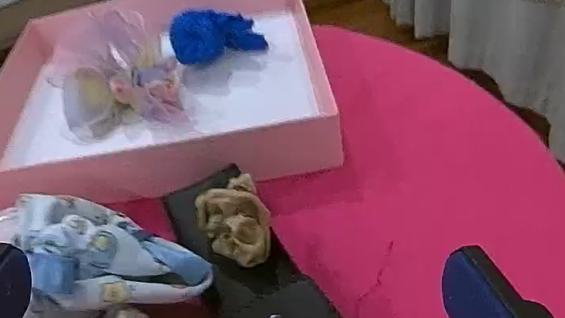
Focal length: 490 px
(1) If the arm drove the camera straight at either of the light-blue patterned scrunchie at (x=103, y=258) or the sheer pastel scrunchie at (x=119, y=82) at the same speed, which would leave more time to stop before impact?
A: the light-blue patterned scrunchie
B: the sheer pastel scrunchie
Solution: B
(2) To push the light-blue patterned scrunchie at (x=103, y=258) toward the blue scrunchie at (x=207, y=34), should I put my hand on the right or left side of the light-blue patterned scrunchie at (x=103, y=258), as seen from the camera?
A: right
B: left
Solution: B
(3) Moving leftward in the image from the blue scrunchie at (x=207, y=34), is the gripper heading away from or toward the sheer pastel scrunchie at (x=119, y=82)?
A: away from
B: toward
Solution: B
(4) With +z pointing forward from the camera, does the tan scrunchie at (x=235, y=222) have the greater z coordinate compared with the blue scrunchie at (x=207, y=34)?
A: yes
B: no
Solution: B
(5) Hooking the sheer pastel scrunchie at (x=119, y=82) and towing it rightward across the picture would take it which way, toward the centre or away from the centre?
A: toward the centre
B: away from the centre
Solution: A
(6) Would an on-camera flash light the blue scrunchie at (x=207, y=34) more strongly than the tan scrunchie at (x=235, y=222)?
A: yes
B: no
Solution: B
